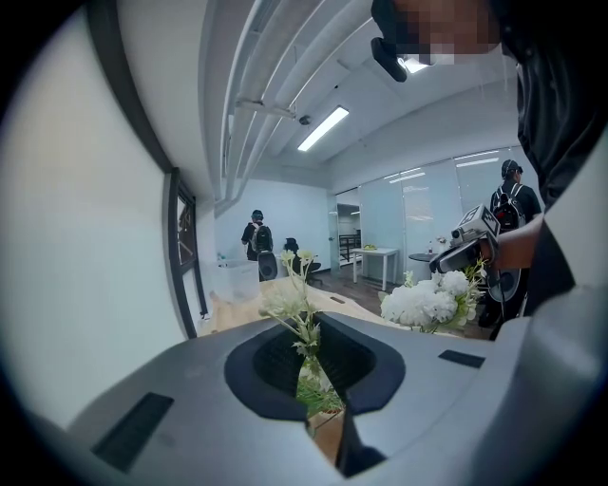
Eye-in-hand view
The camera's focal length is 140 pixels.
pixel x=292, y=201 z distance from camera ... 11 ft.
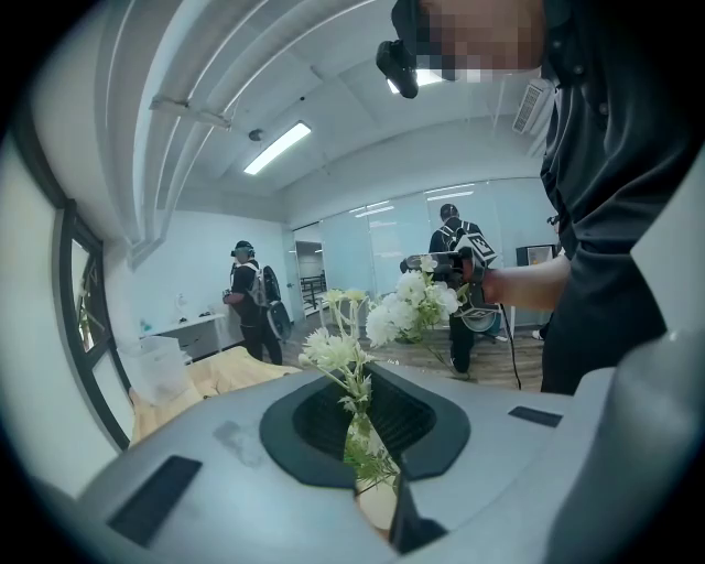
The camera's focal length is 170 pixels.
pixel x=479, y=162 z distance from camera ... 6 ft.
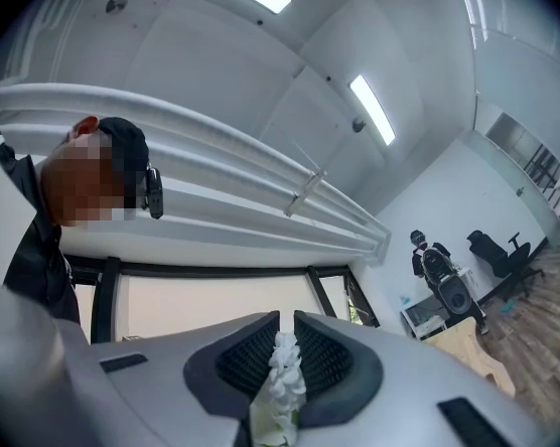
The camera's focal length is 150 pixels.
pixel x=310, y=249 z distance from camera ... 4 ft.
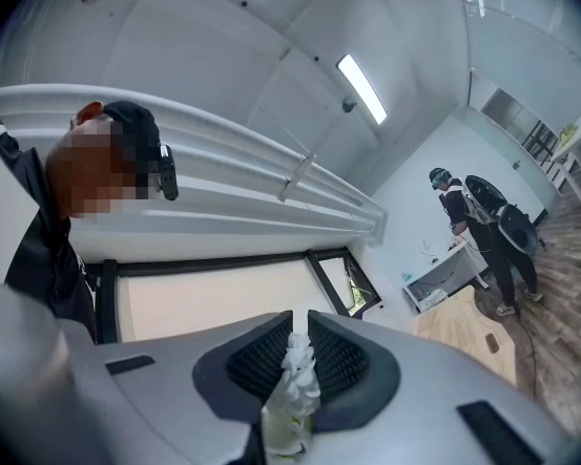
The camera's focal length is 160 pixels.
pixel x=302, y=99 z distance from camera ... 5 ft.
